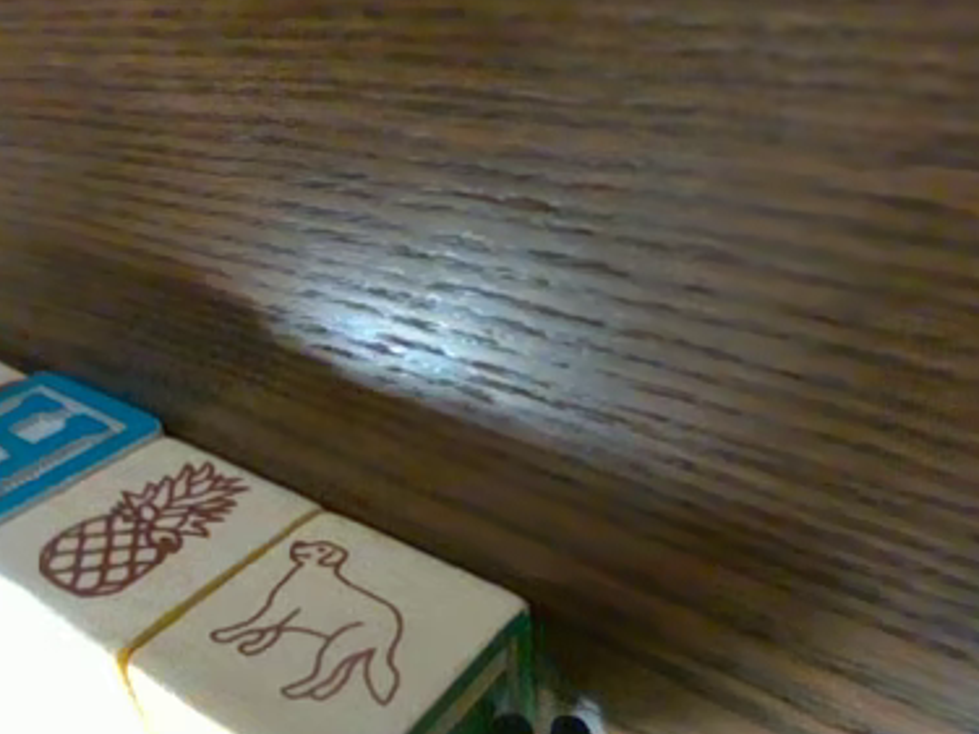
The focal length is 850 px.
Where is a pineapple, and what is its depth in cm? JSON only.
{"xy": [108, 549], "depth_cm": 9.6}
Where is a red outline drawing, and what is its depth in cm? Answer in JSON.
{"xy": [335, 609], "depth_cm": 8.9}
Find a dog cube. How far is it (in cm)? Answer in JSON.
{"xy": [322, 683], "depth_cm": 8.0}
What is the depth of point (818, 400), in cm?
6.2
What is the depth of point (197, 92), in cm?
8.3
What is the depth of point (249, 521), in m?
0.101
